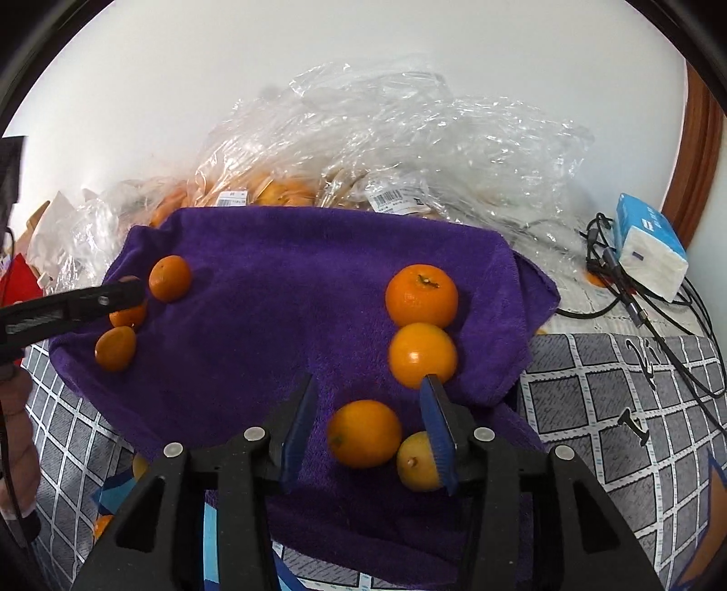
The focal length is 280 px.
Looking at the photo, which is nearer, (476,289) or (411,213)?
(476,289)

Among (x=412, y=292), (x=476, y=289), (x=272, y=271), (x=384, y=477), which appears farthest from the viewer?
(x=272, y=271)

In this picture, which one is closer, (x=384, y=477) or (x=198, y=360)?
(x=384, y=477)

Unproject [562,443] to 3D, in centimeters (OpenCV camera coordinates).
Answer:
(10.7, 7.4, 11.4)

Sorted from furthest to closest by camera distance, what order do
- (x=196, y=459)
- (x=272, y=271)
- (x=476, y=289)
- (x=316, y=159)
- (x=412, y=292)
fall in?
(x=316, y=159), (x=272, y=271), (x=476, y=289), (x=412, y=292), (x=196, y=459)

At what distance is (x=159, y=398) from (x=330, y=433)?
125 mm

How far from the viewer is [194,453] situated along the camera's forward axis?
67mm

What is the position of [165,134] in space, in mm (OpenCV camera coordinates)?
(-325, -279, 292)

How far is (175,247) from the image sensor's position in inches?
9.41

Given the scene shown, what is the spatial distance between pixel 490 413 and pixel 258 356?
13.3cm

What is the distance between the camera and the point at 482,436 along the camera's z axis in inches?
2.88

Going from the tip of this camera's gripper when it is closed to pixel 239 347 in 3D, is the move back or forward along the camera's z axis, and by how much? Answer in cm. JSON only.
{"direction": "forward", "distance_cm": 3.6}

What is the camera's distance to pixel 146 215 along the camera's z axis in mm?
251

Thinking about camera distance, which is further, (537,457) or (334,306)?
(334,306)

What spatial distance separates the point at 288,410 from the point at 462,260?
0.152 metres

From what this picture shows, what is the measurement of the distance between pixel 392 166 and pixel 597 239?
248 mm

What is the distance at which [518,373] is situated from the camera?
0.112 metres

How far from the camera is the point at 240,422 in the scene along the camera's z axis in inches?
5.21

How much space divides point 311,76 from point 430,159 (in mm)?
185

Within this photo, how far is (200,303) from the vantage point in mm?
193

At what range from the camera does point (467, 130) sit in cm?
21.2

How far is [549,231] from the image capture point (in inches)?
9.09

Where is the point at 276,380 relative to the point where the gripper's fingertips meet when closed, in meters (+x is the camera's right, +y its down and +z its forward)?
(-0.053, 0.004, 0.020)

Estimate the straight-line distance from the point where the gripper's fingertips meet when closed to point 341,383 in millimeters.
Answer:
24

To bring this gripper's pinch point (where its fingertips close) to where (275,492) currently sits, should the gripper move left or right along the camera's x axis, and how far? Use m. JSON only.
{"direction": "left", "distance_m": 0.027}

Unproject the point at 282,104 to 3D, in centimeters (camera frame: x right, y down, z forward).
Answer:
(-9.4, -22.5, 23.6)

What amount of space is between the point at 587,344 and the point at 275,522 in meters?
0.205
